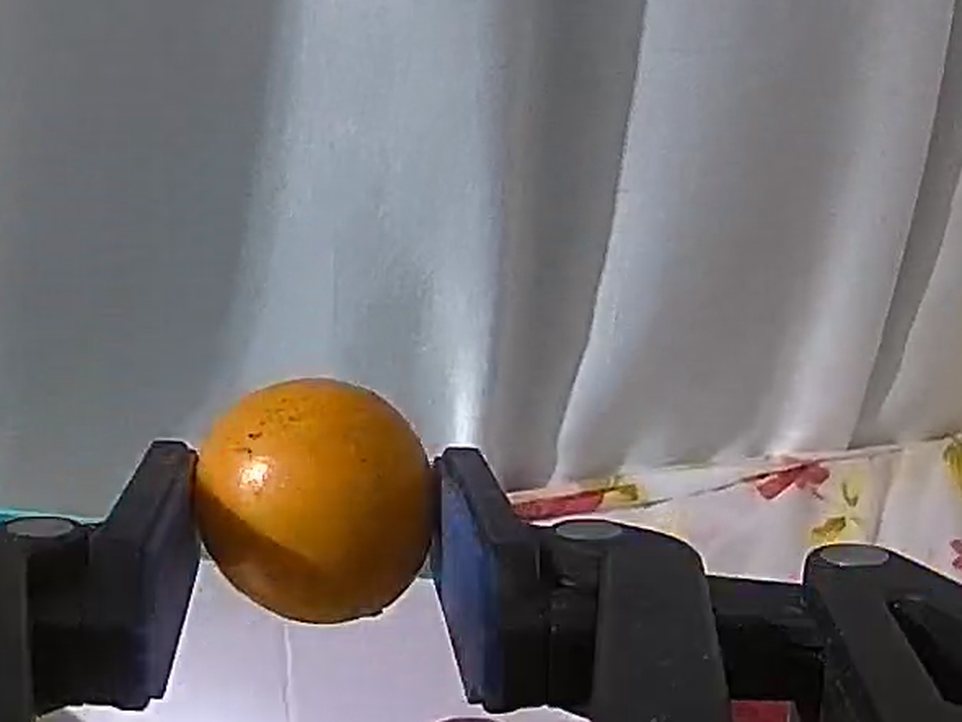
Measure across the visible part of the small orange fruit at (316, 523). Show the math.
Physical span ≈ 2.6 cm
Endpoints: (302, 381), (326, 621)
Span in the image = √((326 − 302)² + (621 − 381)²) = 241 px
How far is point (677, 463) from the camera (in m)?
0.525
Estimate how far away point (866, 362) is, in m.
0.502
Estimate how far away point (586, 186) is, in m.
0.452
